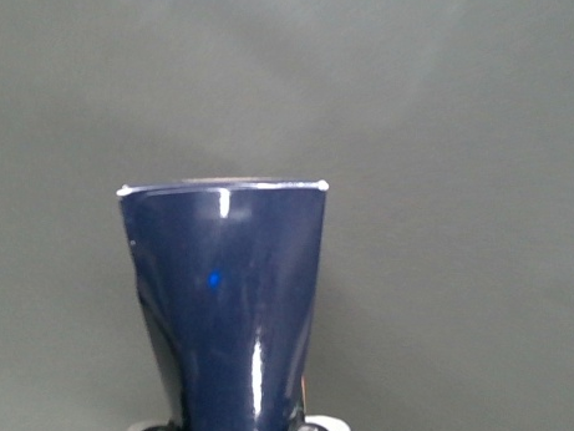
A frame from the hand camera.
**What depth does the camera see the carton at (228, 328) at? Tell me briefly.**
The carton at (228, 328) lies at roughly 0.095 metres from the camera.

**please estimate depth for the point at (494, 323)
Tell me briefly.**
The distance from the camera to the point at (494, 323) is 0.255 metres.

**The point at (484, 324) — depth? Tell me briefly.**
The depth of the point at (484, 324) is 0.255 metres.

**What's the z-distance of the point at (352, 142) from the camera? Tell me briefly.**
Seen from the camera, the point at (352, 142) lies at a depth of 0.242 metres.

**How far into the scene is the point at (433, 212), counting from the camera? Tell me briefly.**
The point at (433, 212) sits 0.247 metres from the camera.

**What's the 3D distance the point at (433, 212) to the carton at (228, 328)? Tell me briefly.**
Taking depth into account, the point at (433, 212) and the carton at (228, 328) are 0.176 metres apart.

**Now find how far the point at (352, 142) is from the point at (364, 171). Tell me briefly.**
The Euclidean distance from the point at (364, 171) to the point at (352, 142) measures 0.015 metres.

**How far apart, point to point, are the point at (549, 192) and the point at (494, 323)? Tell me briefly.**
The point at (549, 192) and the point at (494, 323) sit about 0.073 metres from each other.

